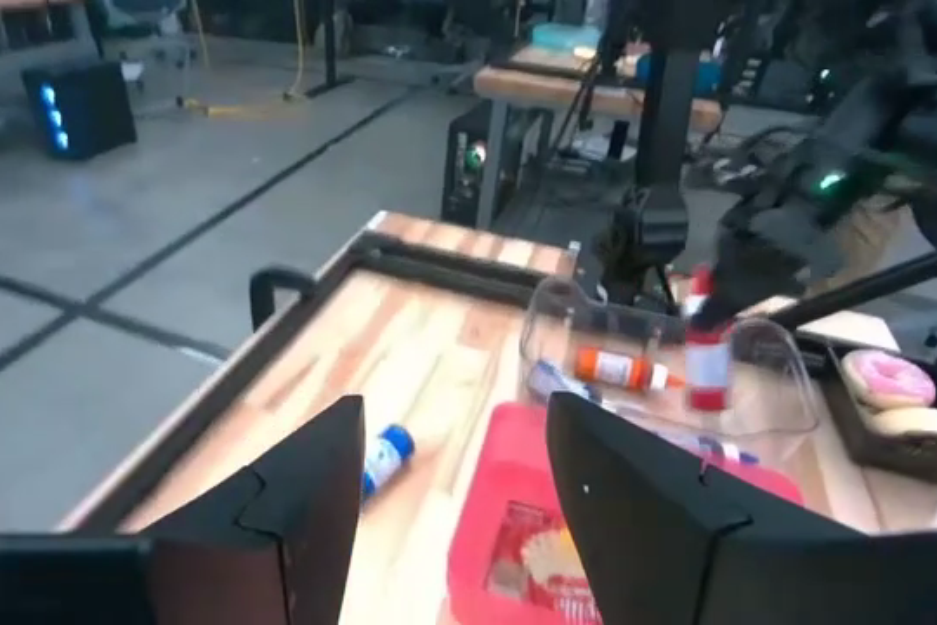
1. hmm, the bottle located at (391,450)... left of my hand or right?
Horizontally, the bottle located at (391,450) is offset from the gripper to the left.
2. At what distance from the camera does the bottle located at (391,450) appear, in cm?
The distance between the lens and the bottle located at (391,450) is 52 cm.
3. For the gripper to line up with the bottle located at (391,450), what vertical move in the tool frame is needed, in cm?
Viewed through the wrist-mounted camera, the bottle located at (391,450) is displaced vertically from the gripper's boresight by 23 cm down.
